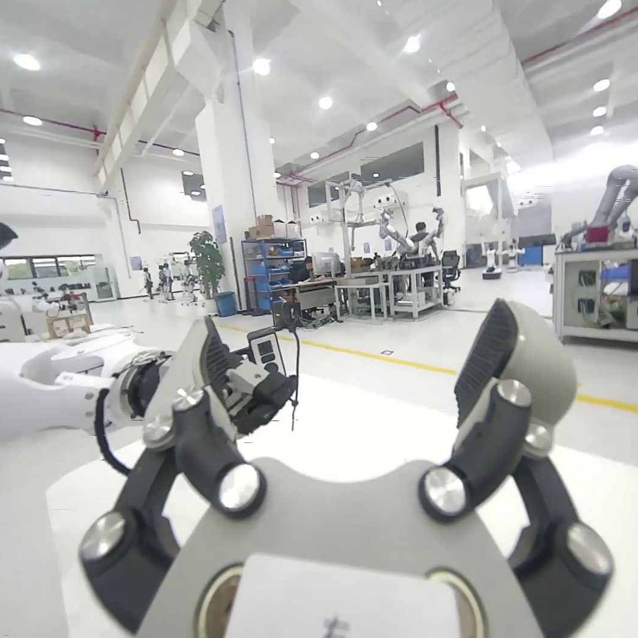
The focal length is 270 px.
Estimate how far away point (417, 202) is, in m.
7.058
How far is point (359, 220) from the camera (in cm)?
518.4
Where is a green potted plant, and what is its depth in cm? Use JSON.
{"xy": [204, 249], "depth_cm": 580.3}
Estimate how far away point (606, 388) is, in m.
1.876
